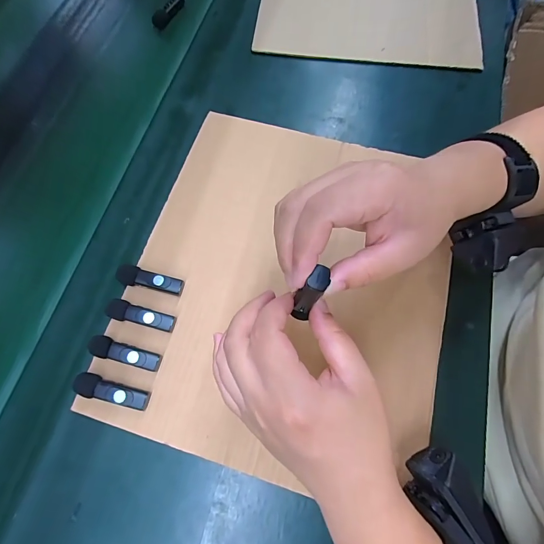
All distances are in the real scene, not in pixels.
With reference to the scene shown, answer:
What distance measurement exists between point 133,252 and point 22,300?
0.405ft

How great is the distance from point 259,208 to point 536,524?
0.372m

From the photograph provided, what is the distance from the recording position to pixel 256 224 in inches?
14.10

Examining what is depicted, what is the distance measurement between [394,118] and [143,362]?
0.388m

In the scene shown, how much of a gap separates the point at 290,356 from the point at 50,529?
0.837 feet

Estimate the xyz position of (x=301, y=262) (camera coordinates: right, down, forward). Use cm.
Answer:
(1.6, -0.6, 18.5)

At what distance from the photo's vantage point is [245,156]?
388 mm

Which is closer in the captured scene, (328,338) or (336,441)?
(336,441)

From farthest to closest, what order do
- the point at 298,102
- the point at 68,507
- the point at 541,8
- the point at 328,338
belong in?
the point at 541,8 > the point at 298,102 > the point at 68,507 > the point at 328,338

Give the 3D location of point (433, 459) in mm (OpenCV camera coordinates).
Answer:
(111, 129, 250)

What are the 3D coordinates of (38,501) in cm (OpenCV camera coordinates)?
(-18.9, 18.4, 27.7)

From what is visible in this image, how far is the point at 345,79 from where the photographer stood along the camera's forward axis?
432mm

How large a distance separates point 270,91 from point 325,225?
1.052 ft

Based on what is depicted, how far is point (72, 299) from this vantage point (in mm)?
325

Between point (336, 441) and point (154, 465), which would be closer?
point (336, 441)

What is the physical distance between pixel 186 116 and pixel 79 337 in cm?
27.4

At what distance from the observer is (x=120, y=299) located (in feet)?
1.045

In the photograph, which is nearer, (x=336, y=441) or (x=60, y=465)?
(x=336, y=441)

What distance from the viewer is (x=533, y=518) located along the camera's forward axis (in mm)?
318

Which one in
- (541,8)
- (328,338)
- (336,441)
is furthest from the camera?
(541,8)

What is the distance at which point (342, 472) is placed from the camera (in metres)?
0.187

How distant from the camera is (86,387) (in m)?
0.292

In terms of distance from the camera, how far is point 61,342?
0.314 meters
